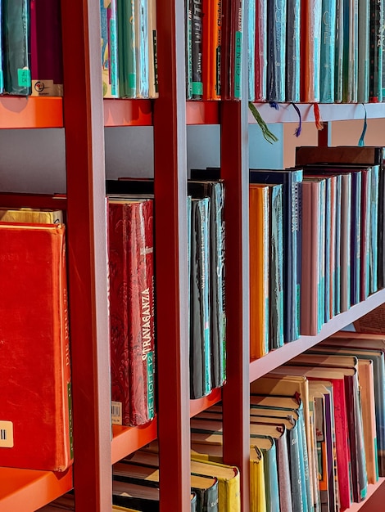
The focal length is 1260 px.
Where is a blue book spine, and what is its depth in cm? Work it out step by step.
Pixel: (276, 268)
Endpoints: (276, 185), (276, 347)
Size in pixels = 347 - 185 = 162 px
Actual size ≈ 20.2 cm
Distance = focal length × actual size / size in pixels = 1260 × 20.2 / 162 = 157.1 cm
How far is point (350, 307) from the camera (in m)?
1.836
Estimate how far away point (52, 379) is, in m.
1.192
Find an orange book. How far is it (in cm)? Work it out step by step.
Pixel: (259, 269)
Endpoints: (259, 186), (259, 356)
Size in pixels = 356 - 186 = 170 px
Actual size ≈ 20.7 cm
Distance = focal length × actual size / size in pixels = 1260 × 20.7 / 170 = 153.4 cm
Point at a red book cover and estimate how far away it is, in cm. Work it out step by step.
Pixel: (131, 309)
Endpoints: (129, 199), (133, 425)
Size in pixels = √((133 - 129)² + (425 - 199)²) = 226 px
Actual size ≈ 23.3 cm
Distance = focal length × actual size / size in pixels = 1260 × 23.3 / 226 = 129.9 cm
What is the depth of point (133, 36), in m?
1.256
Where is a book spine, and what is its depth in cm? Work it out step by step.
Pixel: (200, 302)
Endpoints: (200, 397), (201, 199)
Size in pixels = √((201 - 200)² + (397 - 199)²) = 198 px
Actual size ≈ 21.9 cm
Distance = focal length × actual size / size in pixels = 1260 × 21.9 / 198 = 139.4 cm
